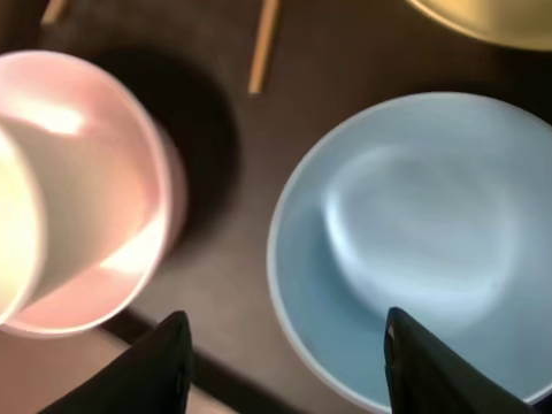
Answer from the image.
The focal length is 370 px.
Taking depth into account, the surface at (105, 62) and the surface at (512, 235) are 22 cm apart.
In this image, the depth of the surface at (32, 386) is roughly 22 cm.
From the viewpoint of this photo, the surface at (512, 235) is 16 cm away.
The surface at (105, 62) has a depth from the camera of 20 cm.
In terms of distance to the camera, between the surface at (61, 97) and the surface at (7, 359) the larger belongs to the surface at (7, 359).
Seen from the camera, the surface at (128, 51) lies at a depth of 19 cm.
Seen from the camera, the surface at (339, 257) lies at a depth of 18 cm.
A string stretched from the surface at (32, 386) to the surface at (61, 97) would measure 17 cm.
